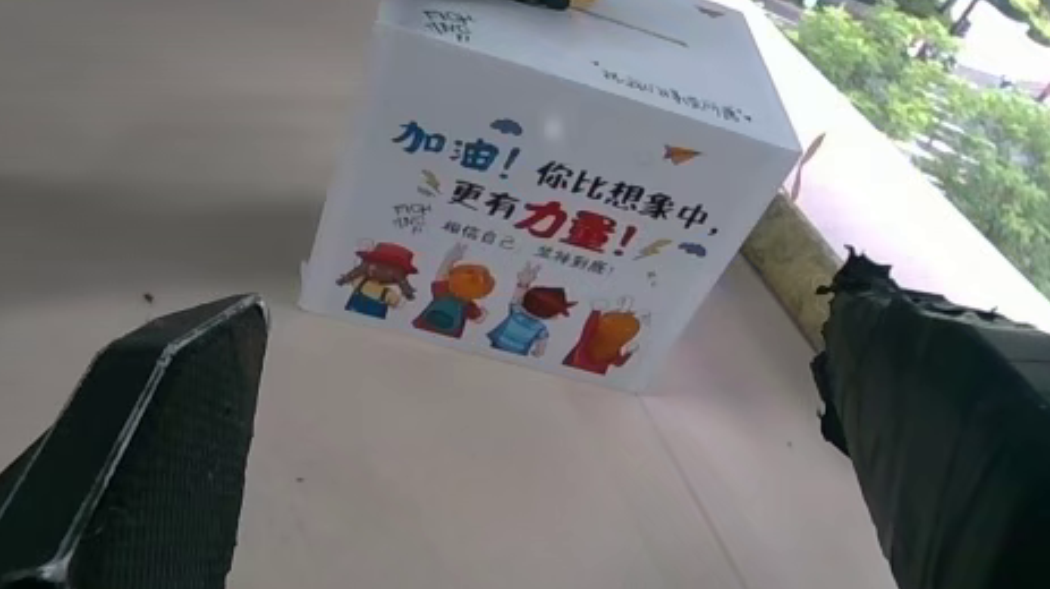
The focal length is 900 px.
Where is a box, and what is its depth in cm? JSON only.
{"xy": [554, 175], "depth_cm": 34.4}
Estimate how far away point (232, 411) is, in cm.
8.9
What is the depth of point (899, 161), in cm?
67.7
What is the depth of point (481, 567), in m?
0.331
